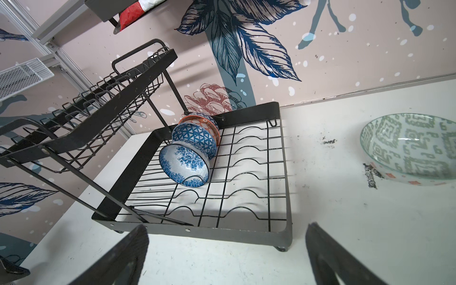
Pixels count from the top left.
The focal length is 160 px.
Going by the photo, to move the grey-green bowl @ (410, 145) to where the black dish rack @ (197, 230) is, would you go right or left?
left

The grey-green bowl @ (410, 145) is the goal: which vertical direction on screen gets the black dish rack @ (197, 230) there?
up

